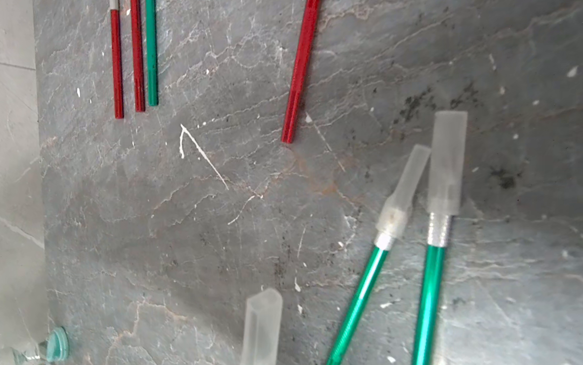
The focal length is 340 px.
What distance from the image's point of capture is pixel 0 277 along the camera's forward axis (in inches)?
18.93

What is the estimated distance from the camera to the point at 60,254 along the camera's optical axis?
427mm

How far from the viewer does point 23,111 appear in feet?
1.64

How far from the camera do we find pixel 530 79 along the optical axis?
14.3 cm

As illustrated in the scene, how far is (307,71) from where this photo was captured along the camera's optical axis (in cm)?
19.6

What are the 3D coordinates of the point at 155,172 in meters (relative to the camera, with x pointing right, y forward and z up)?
(-0.123, 0.286, 0.008)

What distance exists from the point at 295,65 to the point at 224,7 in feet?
0.26

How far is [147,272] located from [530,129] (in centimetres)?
29.3

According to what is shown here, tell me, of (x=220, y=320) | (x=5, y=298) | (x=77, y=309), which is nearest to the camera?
(x=220, y=320)

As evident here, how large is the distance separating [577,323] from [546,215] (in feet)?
0.12

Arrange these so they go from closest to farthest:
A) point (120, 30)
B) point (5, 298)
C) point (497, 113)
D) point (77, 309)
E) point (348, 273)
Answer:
point (497, 113) < point (348, 273) < point (120, 30) < point (77, 309) < point (5, 298)

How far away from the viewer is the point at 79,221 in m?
0.38

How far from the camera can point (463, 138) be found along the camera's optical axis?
14.9 cm

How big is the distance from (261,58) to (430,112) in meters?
0.11

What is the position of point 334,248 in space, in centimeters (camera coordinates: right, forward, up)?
(2.2, 19.1, -3.5)

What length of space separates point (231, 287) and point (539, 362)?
169mm

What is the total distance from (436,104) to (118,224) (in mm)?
304

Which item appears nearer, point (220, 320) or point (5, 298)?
point (220, 320)

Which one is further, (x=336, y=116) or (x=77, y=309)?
(x=77, y=309)

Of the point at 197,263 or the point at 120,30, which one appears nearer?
the point at 197,263

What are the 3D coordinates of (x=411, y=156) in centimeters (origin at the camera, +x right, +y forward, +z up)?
(5.1, 15.8, 1.0)

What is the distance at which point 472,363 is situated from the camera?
15.5 centimetres

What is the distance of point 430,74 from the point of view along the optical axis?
0.16 m
